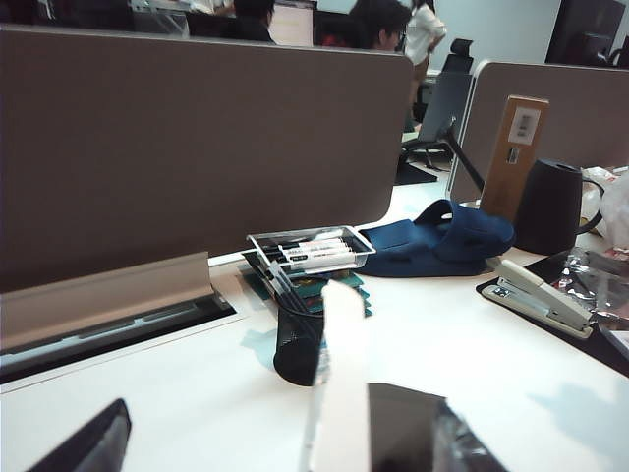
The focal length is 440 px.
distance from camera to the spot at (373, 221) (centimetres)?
93.8 cm
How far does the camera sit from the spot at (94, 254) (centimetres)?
62.1 cm
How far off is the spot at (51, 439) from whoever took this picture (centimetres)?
43.3 cm
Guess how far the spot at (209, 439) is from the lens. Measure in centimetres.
44.9 cm
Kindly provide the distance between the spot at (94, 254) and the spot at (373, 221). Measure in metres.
0.532 m
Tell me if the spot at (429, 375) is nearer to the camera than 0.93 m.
yes
